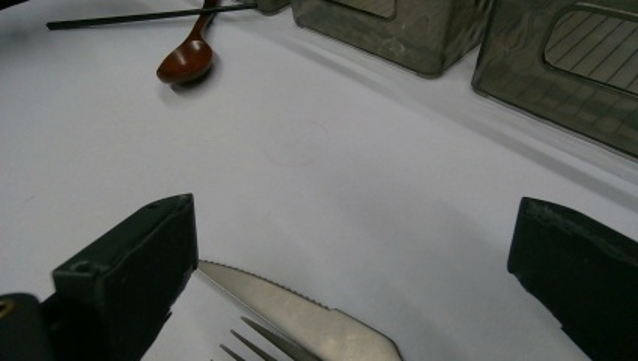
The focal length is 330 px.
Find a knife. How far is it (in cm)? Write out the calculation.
Location: (301, 316)
Opposite edges: (288, 339), (306, 298)
Apparent span = √((306 - 288)² + (339 - 298)²) = 45 px
Real span ≈ 1.7 cm
Distance from the camera = focal length × real span / apparent span = 330 × 1.7 / 45 = 12.5 cm
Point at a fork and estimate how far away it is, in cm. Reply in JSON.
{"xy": [250, 346], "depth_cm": 12.7}
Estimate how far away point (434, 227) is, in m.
0.151
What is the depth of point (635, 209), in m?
0.145
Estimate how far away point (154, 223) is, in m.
0.070
